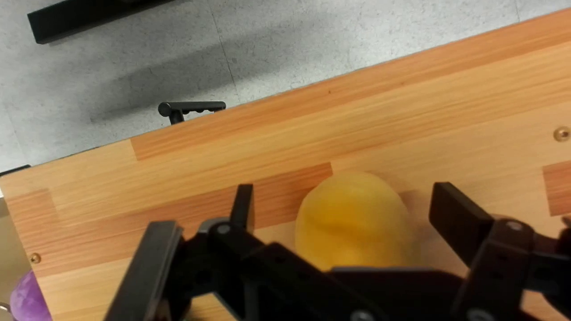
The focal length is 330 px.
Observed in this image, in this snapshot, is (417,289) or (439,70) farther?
(439,70)

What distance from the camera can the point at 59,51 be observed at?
79.5cm

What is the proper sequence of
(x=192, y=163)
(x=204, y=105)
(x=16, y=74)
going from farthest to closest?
1. (x=16, y=74)
2. (x=204, y=105)
3. (x=192, y=163)

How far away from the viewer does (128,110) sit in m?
0.806

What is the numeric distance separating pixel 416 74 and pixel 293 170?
88 mm

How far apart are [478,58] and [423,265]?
12.3cm

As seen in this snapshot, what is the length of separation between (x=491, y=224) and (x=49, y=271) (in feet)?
0.904

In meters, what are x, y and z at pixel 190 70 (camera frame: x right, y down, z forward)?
(-0.221, -0.213, 0.769)

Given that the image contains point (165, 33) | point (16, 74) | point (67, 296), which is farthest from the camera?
point (16, 74)

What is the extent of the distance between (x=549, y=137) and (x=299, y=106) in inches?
5.35

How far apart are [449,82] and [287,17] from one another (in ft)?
2.012

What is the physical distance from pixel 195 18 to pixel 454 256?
28.97 inches

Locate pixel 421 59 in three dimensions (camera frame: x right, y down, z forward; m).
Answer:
(0.074, -0.055, 0.177)

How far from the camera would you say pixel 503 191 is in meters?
0.186

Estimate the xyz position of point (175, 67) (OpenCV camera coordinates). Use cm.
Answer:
(-25.9, -22.1, 77.2)

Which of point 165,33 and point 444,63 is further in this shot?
point 165,33

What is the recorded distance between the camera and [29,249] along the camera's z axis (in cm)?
23.2

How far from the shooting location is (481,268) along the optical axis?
8.9 cm

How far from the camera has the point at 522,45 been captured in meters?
0.170

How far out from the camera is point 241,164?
0.202m

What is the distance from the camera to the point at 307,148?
195 millimetres

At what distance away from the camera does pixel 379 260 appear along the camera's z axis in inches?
6.03

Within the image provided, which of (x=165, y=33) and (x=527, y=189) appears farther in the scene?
(x=165, y=33)
